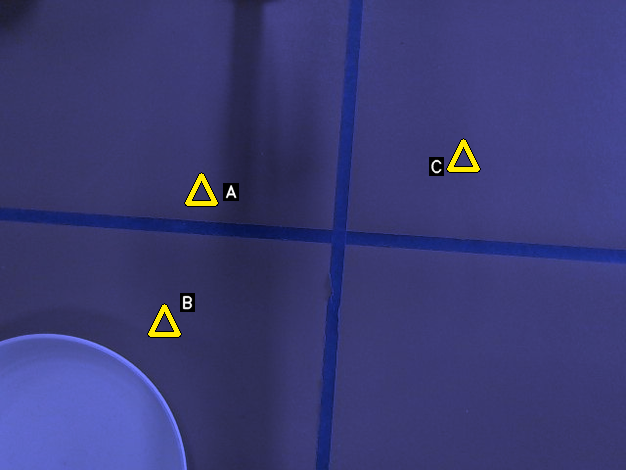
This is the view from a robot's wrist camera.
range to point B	34.5 centimeters
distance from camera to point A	34.4 centimeters
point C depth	33.8 centimeters
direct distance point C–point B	25.7 centimeters
